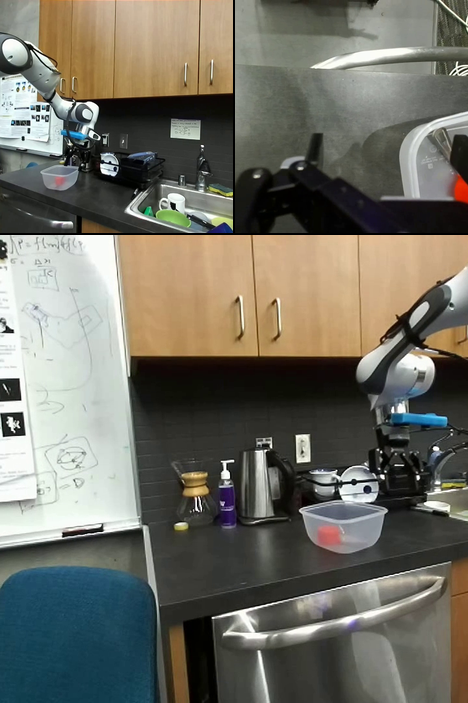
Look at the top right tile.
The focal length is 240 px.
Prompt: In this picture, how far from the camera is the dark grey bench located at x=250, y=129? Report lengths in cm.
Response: Close to 26.7 cm.

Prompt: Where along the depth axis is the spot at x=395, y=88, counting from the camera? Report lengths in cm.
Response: 29.3 cm.

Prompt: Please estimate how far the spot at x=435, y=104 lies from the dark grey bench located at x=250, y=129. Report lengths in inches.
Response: Looks like 8.9 in.

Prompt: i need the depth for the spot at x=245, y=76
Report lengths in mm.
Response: That's 264 mm.

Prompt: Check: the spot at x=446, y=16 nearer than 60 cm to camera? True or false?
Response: false

